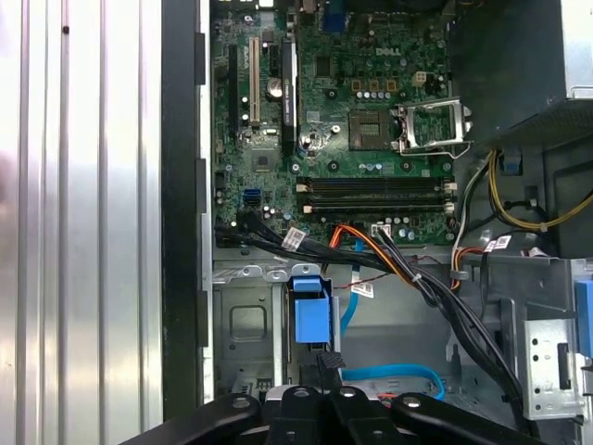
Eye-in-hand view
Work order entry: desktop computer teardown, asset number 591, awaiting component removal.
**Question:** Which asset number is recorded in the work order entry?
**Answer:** Asset number 591

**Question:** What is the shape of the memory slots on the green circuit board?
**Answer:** The memory slots are long, narrow and straight.

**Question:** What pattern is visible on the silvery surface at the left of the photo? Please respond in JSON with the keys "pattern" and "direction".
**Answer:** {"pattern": "parallel ridges", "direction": "vertical"}

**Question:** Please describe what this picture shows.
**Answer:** The picture shows an overhead view of an opened desktop computer case with a green motherboard, bundled cables and a metal chassis, beside a ridged silvery surface, with part of a black gripper at the bottom edge.

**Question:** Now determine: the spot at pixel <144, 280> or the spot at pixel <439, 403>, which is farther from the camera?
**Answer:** the spot at pixel <144, 280>

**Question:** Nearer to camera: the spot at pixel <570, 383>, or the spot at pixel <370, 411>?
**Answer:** the spot at pixel <370, 411>

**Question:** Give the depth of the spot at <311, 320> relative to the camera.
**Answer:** 0.223 meters

